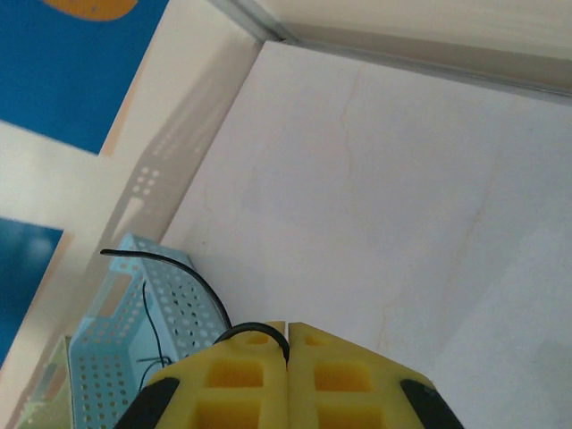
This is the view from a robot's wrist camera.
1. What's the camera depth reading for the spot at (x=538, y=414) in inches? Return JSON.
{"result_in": 7.5}
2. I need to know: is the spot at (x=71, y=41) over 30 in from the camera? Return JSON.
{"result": false}
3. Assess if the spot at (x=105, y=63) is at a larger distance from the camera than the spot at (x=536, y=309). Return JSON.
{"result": true}
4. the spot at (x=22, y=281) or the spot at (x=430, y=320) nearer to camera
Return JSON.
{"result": "spot at (x=430, y=320)"}
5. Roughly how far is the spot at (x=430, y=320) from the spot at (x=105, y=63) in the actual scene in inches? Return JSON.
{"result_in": 18.3}
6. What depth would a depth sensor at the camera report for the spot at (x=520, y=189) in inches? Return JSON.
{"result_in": 8.9}
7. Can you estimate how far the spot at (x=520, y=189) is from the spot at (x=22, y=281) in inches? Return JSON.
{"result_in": 24.3}
